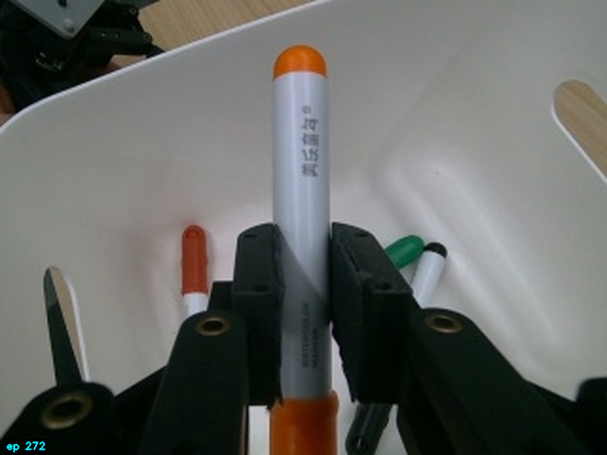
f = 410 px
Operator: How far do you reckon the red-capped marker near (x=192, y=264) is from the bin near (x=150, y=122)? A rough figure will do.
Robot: 103 millimetres.
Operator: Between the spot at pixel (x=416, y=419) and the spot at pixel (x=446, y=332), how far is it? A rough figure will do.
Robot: 16 millimetres.
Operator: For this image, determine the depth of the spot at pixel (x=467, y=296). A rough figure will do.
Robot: 261 millimetres.
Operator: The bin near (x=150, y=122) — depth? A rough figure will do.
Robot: 181 millimetres.
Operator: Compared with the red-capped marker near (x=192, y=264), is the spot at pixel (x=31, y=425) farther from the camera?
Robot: No.
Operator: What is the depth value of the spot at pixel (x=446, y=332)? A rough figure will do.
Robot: 68 millimetres.
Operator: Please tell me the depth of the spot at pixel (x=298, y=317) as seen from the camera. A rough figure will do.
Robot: 93 millimetres.
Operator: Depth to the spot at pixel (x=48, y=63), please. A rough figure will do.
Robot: 246 millimetres.
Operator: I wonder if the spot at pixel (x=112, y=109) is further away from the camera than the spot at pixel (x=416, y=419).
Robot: Yes.
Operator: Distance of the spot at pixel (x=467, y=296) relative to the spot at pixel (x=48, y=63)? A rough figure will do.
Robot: 299 millimetres.
